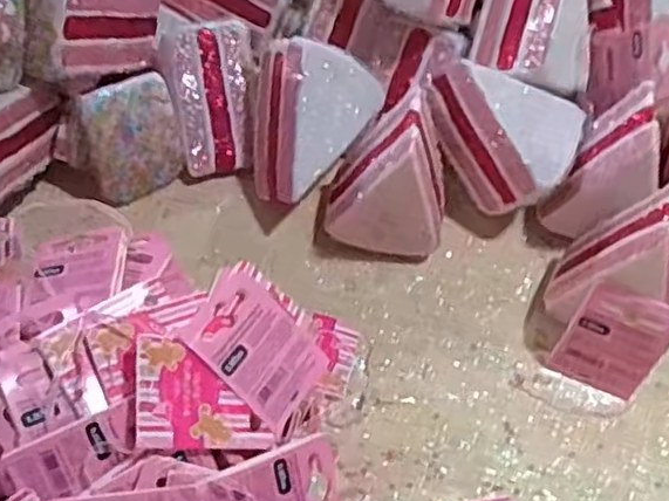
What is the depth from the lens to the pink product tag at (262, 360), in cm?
31.8
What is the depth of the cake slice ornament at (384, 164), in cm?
41.1
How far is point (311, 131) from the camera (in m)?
0.41
